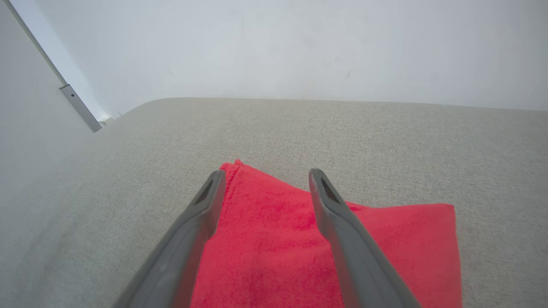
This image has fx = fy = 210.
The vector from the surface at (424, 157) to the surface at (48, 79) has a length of 130 centimeters.
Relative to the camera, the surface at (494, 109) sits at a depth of 30 centimeters.
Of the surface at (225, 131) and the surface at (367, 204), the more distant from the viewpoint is the surface at (225, 131).
